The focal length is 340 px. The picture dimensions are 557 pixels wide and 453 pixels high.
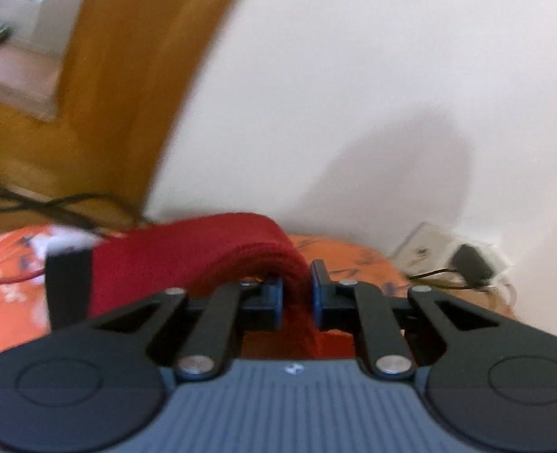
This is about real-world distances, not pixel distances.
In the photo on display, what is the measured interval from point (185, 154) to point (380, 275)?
0.251m

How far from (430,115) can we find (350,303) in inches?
11.39

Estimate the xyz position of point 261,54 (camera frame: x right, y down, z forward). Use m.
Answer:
(-0.015, -0.132, 0.236)

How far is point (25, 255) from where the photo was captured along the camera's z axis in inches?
7.60

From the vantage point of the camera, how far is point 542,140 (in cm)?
38.2

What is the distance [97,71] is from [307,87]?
17.0 centimetres

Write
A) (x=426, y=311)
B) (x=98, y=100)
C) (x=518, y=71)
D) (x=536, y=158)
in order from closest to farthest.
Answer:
(x=426, y=311) → (x=98, y=100) → (x=518, y=71) → (x=536, y=158)

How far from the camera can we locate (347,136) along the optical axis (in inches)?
12.19

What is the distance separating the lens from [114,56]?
0.629 feet

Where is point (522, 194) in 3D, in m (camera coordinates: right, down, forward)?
(0.414, -0.042, 0.462)

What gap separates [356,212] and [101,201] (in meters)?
0.273

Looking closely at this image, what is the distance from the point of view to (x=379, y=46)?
0.821 ft

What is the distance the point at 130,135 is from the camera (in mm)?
237

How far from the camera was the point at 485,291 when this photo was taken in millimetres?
452

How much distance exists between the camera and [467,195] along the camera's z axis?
0.422 meters

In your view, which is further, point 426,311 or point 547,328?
point 547,328

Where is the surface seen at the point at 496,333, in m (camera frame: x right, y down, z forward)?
(0.050, 0.027, 0.064)

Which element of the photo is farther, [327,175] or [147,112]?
[327,175]

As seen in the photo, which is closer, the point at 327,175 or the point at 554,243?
the point at 327,175

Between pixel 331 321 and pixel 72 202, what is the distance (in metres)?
0.243

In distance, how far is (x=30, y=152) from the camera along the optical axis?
0.213 meters

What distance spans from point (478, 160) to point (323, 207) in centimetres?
22.1

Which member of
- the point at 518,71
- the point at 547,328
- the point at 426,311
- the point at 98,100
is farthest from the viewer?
the point at 547,328
